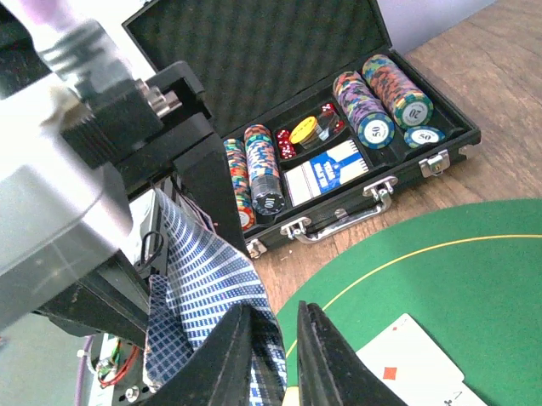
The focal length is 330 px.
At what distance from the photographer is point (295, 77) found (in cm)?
47.7

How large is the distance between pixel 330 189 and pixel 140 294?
0.25m

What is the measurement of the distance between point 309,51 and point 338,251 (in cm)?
28.3

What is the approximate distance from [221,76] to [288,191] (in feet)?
0.68

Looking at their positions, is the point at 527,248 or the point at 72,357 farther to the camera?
the point at 72,357

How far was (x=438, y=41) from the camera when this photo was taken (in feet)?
1.50

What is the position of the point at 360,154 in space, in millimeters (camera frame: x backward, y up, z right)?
(-370, 54, 100)

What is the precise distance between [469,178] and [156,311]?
314mm

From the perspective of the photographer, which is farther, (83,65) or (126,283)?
(126,283)

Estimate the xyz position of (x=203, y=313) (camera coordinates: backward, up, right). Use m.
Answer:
(-0.117, -0.039, -0.024)

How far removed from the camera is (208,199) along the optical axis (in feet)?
0.40

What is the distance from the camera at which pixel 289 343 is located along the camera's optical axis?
0.32 m

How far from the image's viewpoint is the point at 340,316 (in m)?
0.31

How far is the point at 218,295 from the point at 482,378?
22.7 cm

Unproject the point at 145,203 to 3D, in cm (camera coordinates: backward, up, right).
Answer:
(-58.0, -0.2, -22.1)

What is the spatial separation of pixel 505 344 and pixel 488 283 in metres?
0.05

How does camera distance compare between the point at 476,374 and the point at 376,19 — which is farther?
the point at 376,19

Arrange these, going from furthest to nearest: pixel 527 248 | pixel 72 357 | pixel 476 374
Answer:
pixel 72 357
pixel 527 248
pixel 476 374

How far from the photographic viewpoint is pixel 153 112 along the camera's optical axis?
62 millimetres

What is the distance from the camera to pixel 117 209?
2.41 inches

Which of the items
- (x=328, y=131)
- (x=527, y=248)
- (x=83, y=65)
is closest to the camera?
(x=83, y=65)

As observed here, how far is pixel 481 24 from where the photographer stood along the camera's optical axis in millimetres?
434

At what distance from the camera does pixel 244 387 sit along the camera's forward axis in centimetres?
8.6
